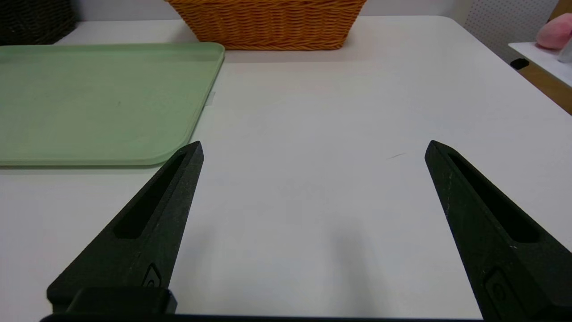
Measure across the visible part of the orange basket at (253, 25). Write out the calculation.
Actual span ≈ 23.6 cm
Edge pixels: (188, 25), (351, 25)
Span in the image = 351 - 188 = 163 px
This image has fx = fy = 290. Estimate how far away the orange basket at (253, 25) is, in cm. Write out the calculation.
Distance from the camera = focal length × actual span / span in the image = 290 × 23.6 / 163 = 42.0 cm
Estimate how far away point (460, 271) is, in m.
0.18
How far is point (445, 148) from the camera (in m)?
0.12
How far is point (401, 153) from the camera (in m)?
0.27
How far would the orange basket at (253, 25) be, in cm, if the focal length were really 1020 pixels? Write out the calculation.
Distance from the camera = focal length × actual span / span in the image = 1020 × 23.6 / 163 = 147.7 cm
